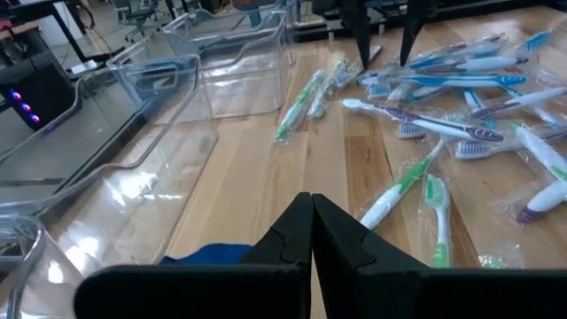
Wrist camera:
Q: how far left or right do the fingers have to go to be in line with the toothbrush @ <459, 129>
Answer in cm. Tell me briefly.
A: About 15.5 cm right, I think.
Q: how far left or right do the fingers have to go to be in line with the green handle @ <441, 252>
Answer in cm. Tell me briefly.
A: About 10.3 cm right, I think.
Q: How far must I push the gripper forward so the fingertips line up with the green handle @ <441, 252>? Answer in cm. Tell me briefly.
A: I'd say 7.6 cm.
Q: Moving forward 7 cm along where it's aimed, does the hand stay short of the toothbrush @ <459, 129>?
A: Yes
